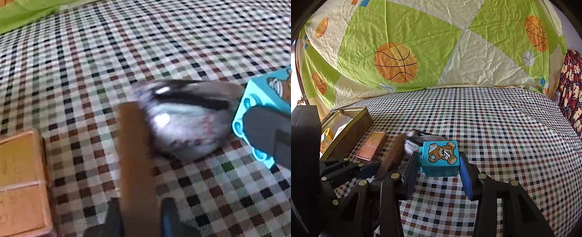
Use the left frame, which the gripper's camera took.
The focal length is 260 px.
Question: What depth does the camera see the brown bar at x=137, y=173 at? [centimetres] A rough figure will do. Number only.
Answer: 11

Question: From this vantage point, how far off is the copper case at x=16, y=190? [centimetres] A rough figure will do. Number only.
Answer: 12

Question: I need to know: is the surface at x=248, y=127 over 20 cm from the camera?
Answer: No.

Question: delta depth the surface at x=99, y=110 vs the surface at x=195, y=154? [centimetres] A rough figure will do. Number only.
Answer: 5

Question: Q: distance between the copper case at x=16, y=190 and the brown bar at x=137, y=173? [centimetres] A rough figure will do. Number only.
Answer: 7

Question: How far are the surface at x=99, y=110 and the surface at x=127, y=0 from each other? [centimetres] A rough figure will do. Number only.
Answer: 23

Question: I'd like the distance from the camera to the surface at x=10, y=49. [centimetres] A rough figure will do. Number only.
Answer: 27

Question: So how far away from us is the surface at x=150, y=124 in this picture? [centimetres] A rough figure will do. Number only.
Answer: 13

